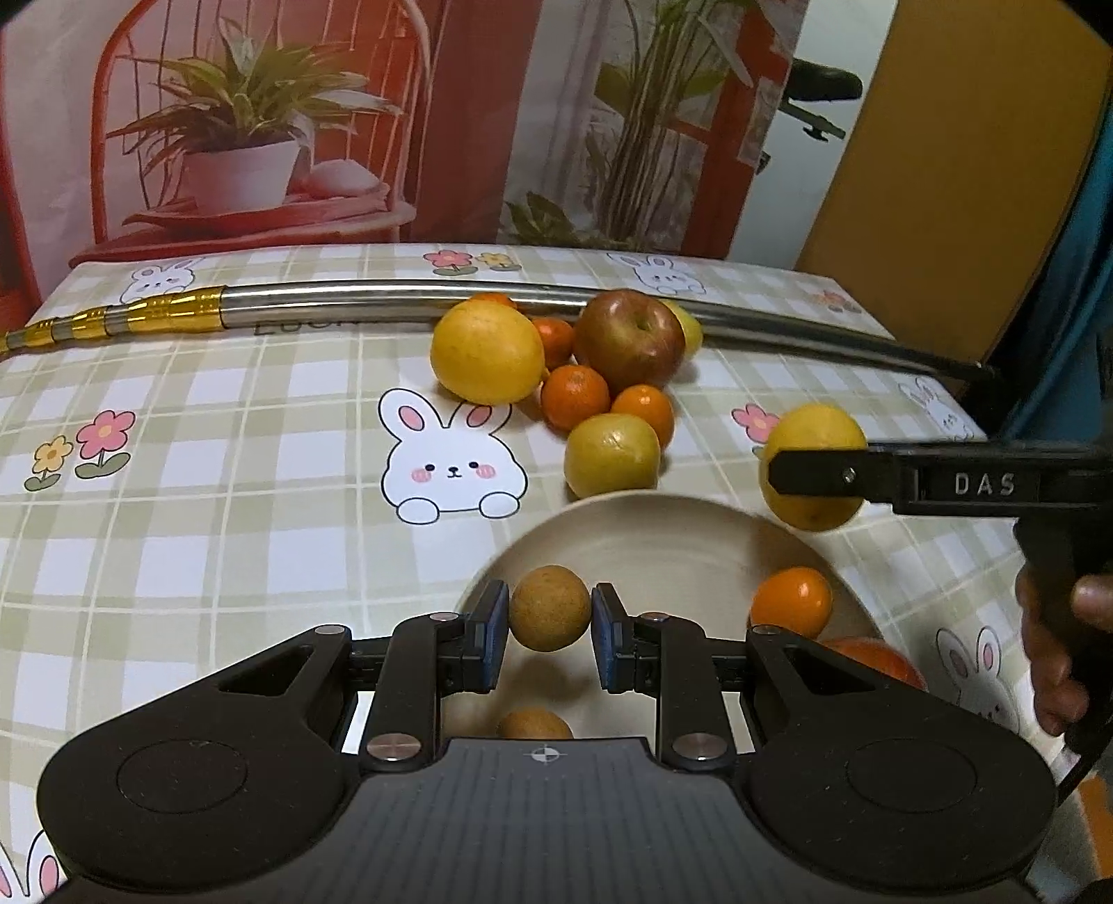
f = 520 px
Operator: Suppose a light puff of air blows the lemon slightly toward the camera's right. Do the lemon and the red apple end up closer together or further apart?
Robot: Further apart.
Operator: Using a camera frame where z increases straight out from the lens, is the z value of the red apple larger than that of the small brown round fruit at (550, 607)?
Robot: Yes.
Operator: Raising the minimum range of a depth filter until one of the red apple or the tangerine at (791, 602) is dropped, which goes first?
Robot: The tangerine.
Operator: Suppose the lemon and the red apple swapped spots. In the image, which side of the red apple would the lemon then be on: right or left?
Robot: Left.
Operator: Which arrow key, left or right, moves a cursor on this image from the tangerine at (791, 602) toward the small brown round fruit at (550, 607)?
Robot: Left.
